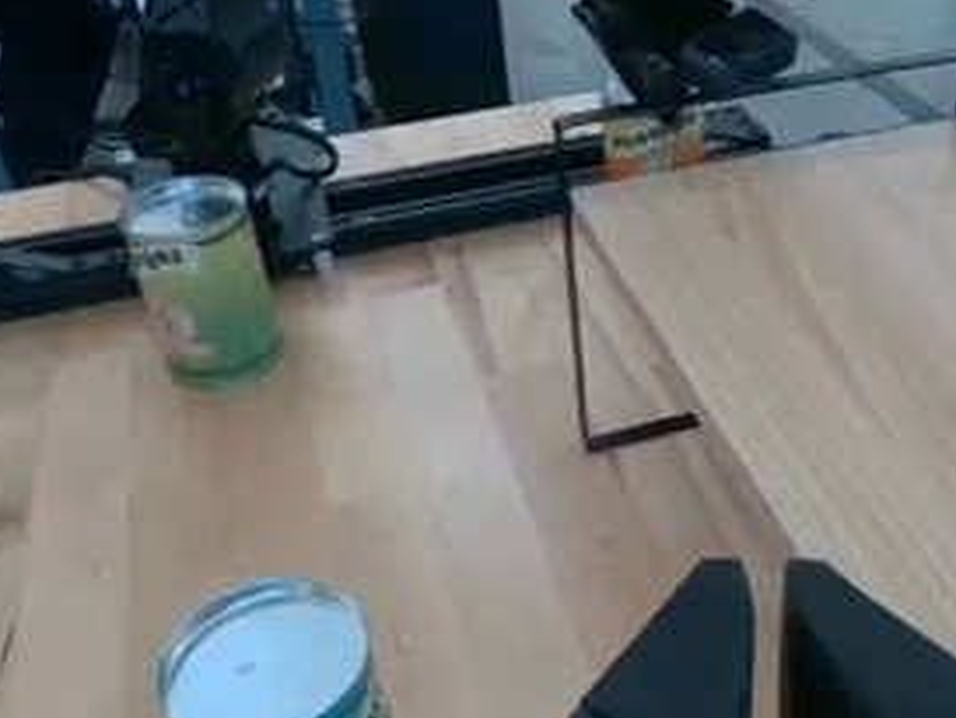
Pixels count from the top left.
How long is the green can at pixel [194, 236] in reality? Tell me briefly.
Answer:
11.5 cm.
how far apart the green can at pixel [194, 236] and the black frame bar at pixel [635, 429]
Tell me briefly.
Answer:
My estimate is 25.2 cm.
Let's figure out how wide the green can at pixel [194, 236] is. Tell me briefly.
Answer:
The green can at pixel [194, 236]: about 6.2 cm.
